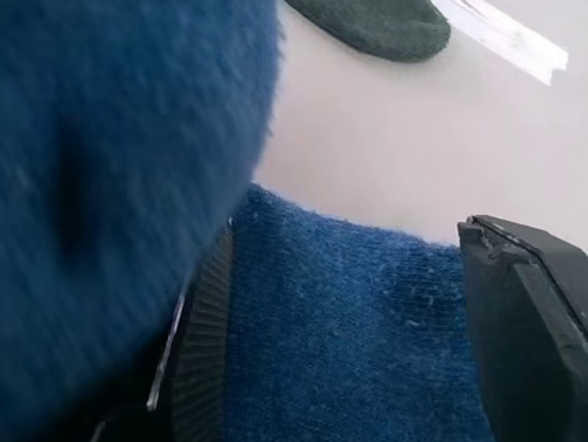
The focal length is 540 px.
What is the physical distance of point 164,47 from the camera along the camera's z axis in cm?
5.3

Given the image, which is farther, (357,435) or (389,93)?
(389,93)

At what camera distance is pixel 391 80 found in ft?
0.634

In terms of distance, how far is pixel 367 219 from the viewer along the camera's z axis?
132mm

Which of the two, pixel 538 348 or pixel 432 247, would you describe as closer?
pixel 538 348

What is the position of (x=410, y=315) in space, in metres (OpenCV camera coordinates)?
(0.024, 0.019, 0.112)

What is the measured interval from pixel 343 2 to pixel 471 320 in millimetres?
150

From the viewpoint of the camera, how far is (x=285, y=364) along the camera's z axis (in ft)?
0.316

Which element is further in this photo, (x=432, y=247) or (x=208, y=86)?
(x=432, y=247)

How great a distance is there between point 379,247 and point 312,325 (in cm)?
2.6

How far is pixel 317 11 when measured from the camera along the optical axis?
198mm

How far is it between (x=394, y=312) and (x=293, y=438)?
3.4 cm

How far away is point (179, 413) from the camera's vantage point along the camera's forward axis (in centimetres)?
6.3

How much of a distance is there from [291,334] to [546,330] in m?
0.047

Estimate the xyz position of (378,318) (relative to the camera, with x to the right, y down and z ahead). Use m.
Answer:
(0.017, 0.019, 0.109)

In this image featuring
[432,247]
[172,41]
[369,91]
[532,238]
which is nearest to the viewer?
[172,41]

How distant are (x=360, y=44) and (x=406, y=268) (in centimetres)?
11.1

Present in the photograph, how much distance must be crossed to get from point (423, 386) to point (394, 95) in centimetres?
11.2

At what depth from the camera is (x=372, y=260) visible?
0.116 m

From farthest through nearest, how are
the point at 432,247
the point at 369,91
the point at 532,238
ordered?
1. the point at 369,91
2. the point at 432,247
3. the point at 532,238

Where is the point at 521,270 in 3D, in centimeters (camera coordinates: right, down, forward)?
(3.1, 0.7, 7.4)

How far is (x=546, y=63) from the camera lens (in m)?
0.264

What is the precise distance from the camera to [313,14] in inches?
7.81
